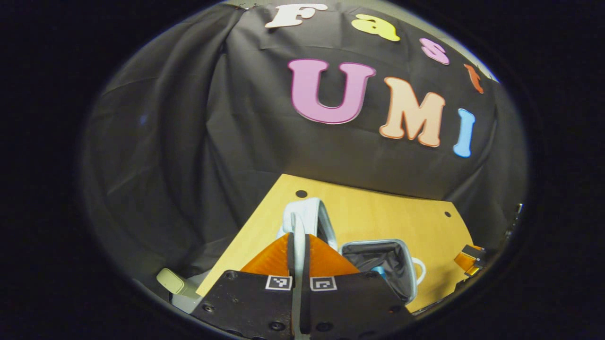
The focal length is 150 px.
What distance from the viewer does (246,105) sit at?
59.6 centimetres

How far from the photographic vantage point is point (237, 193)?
851 mm

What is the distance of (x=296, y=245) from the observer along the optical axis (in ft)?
0.374

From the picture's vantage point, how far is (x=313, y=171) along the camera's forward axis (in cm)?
73.1

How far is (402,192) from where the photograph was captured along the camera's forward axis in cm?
66.1

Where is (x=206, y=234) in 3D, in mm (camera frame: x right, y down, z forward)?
(-608, 441, 746)

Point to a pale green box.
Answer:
(171, 281)

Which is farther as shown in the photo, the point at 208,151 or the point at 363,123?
the point at 208,151

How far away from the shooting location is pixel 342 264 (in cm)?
8.4

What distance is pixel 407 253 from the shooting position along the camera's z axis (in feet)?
0.999

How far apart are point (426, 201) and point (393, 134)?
1.607 ft

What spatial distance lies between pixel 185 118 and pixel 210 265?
1035 millimetres

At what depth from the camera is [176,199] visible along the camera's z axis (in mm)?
527

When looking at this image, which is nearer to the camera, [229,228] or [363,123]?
[363,123]

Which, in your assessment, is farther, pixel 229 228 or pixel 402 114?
pixel 229 228

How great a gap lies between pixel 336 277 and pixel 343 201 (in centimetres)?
58.5

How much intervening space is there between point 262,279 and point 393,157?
2.245 ft

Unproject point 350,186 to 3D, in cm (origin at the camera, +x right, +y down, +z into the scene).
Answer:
(23.7, 7.3, 72.3)
